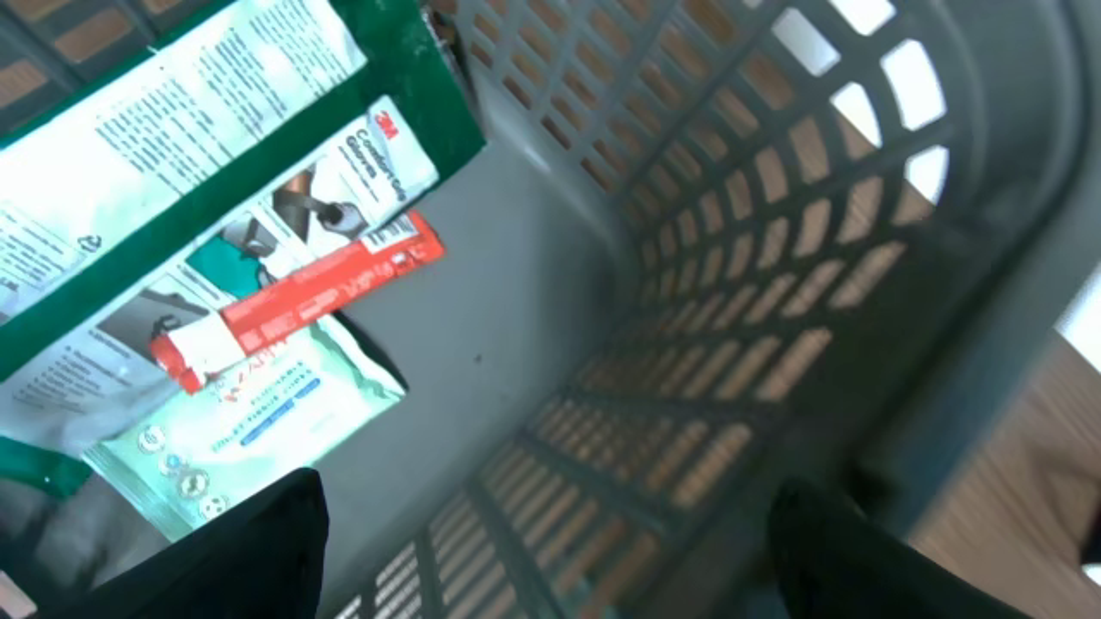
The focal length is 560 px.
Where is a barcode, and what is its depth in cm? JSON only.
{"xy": [399, 231], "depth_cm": 33.4}
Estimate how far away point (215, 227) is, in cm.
27.2
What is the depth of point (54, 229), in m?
0.228
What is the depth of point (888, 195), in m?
0.181
